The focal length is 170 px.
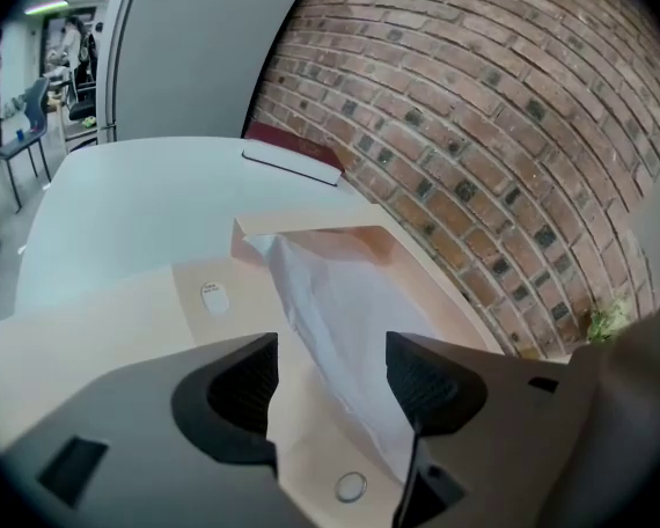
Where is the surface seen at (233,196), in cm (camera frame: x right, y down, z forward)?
(-14.8, -10.1, 23.8)

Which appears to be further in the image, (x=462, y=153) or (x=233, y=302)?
(x=462, y=153)

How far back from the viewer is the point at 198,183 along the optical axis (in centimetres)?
22.0

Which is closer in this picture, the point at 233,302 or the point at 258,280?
the point at 233,302

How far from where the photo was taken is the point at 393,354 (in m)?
0.086

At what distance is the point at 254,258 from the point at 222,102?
2.503 ft

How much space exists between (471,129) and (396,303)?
1.312 feet

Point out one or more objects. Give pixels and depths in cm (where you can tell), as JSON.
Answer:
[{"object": "dark red book", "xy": [293, 149], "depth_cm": 32.9}, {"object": "open beige folder", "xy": [140, 315]}, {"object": "round snap button", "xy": [350, 488]}]

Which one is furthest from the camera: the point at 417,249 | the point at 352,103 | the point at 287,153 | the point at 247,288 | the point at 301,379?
the point at 352,103

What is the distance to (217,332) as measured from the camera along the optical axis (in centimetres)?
13.1

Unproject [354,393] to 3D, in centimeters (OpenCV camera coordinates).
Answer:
(2.3, 12.3, 14.6)

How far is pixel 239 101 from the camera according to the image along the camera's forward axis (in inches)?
19.74

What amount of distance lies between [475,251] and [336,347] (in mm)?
392

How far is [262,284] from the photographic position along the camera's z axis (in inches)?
6.83

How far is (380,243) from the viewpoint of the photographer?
0.273 m

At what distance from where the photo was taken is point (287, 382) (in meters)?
0.132

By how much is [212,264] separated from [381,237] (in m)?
0.228

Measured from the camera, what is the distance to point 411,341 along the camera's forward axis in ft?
0.246
